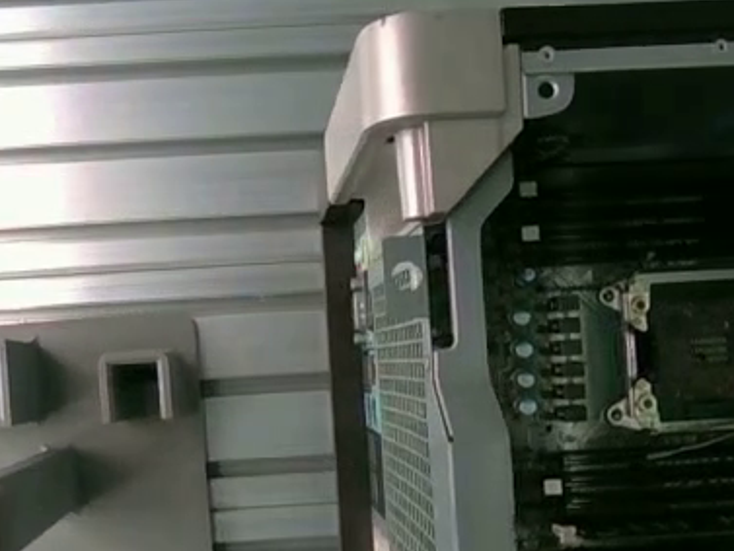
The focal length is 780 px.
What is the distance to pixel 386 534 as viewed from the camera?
0.320m

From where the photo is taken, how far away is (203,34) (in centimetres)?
38.6

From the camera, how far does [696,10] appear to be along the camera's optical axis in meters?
0.234

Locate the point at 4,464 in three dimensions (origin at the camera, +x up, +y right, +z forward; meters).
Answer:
(-0.089, -0.171, 0.341)

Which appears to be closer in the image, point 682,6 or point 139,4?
point 682,6

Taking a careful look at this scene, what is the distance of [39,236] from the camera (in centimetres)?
36.3

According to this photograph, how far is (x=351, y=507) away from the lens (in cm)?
35.3

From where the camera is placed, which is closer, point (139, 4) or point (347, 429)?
point (347, 429)

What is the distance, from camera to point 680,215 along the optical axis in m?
0.389

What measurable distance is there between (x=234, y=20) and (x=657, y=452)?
29.1cm

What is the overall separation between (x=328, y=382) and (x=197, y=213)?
104 mm

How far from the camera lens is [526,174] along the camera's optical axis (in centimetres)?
36.9

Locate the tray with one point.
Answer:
[135,530]

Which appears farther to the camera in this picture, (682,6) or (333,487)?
(333,487)

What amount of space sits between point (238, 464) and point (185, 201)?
0.131 meters

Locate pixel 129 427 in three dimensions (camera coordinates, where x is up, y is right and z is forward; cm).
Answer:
(-7.2, -11.3, 35.3)

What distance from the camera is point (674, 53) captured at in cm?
23.2

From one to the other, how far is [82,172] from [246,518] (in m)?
0.187
